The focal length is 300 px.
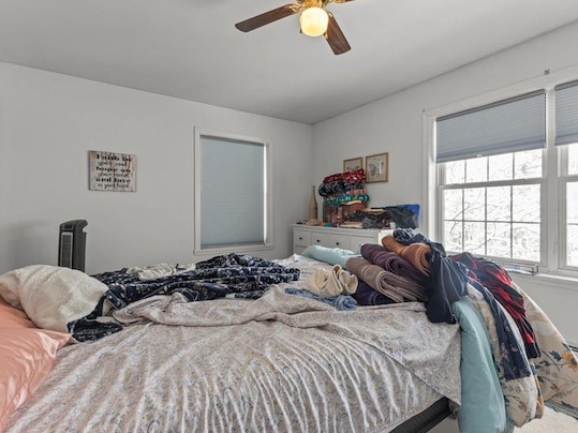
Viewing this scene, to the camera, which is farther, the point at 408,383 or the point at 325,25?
the point at 325,25

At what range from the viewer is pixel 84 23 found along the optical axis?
2225 millimetres

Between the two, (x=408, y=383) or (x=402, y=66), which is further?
(x=402, y=66)

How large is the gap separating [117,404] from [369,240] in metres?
2.69

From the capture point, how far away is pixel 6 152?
280cm

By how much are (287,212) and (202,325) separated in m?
3.30

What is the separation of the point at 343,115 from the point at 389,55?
152cm

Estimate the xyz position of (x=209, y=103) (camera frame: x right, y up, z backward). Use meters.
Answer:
(-0.95, 1.36, -3.73)

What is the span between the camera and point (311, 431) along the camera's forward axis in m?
0.80

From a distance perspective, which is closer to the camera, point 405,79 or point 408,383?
point 408,383

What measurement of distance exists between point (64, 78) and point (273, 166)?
238 centimetres

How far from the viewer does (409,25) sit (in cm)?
217

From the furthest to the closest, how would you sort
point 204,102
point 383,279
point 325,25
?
point 204,102 > point 325,25 > point 383,279

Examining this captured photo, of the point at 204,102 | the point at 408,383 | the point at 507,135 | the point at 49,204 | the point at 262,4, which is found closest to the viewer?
the point at 408,383

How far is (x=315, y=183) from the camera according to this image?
15.1 ft

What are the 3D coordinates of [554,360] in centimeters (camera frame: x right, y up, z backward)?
(110, -60, -120)

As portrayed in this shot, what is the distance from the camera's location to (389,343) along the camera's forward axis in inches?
40.9

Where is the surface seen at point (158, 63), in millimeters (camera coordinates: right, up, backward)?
(-1154, 1355, -2777)

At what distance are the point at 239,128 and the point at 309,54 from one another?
1.63 metres

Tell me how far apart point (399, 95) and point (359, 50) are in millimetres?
1034

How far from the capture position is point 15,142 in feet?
9.27

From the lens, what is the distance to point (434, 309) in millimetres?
1190

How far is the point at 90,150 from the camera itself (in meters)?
3.11
